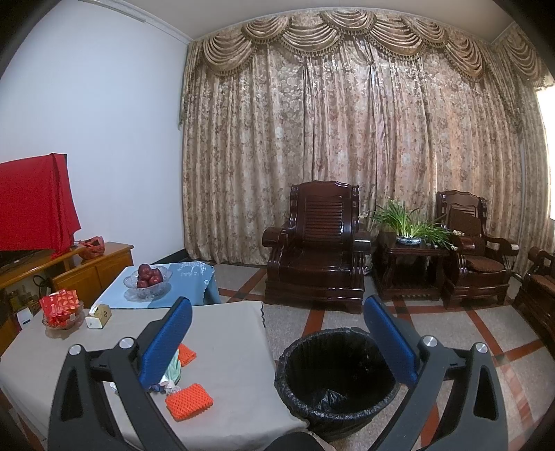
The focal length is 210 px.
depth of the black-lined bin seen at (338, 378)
Close to 612 millimetres.
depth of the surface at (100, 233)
Close to 1518 millimetres.
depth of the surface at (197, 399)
Close to 359 millimetres.
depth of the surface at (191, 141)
Close to 2559 millimetres.
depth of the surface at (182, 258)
Close to 2779 millimetres.
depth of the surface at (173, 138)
Close to 2441 millimetres.
